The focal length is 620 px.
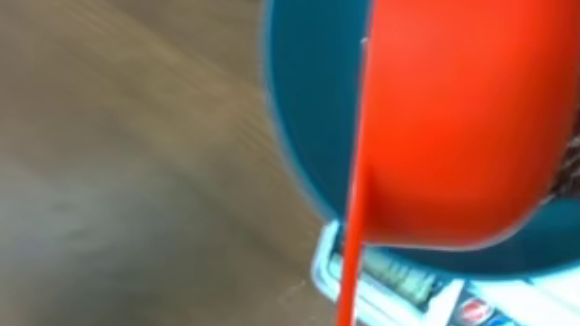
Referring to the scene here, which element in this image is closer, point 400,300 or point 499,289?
point 499,289

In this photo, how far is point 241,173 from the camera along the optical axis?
388 mm

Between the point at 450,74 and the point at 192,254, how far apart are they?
13.51 inches

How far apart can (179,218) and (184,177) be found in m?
0.029

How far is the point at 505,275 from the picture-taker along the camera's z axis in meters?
0.170

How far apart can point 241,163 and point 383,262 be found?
0.421 ft

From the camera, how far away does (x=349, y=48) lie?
0.257 m

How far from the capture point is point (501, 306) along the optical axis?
25.3 cm

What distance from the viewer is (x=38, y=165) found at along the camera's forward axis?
21.64 inches

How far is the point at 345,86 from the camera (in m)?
0.254

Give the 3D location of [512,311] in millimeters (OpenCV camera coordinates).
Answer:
(95, 63, 249)

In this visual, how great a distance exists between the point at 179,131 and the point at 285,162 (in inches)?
3.88

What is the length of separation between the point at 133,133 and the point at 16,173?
174 millimetres

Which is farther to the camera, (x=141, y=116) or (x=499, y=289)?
(x=141, y=116)

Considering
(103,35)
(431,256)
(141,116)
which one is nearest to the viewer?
(431,256)

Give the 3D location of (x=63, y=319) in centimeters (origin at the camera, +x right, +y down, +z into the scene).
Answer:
(-18.3, 12.9, 51.5)

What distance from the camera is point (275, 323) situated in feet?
1.191

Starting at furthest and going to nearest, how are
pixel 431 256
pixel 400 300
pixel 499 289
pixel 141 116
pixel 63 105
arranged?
pixel 63 105 > pixel 141 116 > pixel 400 300 > pixel 499 289 > pixel 431 256

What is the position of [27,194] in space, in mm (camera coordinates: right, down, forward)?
(-226, 28, 560)

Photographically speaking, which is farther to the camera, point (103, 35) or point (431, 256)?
point (103, 35)

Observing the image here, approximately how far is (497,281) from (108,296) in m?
0.368

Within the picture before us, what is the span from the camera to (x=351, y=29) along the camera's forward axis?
0.844 feet

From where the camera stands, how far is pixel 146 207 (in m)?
0.449
